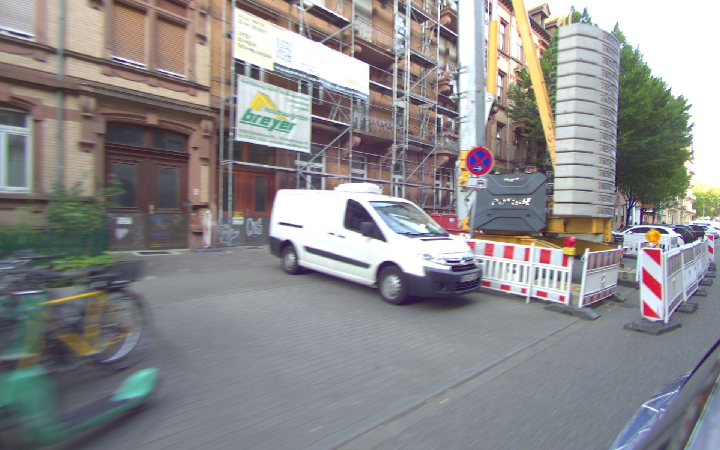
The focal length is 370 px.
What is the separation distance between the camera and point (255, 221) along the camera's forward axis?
1364 centimetres

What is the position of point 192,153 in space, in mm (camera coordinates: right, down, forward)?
(-5140, -2058, 11797)

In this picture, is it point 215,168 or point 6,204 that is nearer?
point 6,204

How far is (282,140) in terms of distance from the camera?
12.8 metres

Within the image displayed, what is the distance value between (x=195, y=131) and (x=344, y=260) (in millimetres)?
7474

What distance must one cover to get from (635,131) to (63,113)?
25343 mm

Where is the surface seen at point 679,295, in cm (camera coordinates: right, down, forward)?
(543, 120, 624)

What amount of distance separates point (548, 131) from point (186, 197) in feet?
35.0

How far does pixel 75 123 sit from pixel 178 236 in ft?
13.0

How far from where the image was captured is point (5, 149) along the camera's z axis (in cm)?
907

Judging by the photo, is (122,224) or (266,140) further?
(266,140)

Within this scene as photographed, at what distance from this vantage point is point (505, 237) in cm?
1012

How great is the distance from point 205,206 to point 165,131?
250 centimetres

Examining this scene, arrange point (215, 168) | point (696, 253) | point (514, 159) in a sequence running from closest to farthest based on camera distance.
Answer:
point (696, 253)
point (215, 168)
point (514, 159)

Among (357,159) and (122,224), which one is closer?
(122,224)

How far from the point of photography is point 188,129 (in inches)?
461

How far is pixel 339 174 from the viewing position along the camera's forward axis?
572 inches

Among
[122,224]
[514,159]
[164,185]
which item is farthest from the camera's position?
[514,159]

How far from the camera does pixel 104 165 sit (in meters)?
10.4

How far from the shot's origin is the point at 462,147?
35.1 ft

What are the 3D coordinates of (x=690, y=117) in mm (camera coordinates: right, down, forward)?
(23044, -6796, 25557)

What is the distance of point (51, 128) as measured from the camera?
943 centimetres

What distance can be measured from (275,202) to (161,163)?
15.6 feet
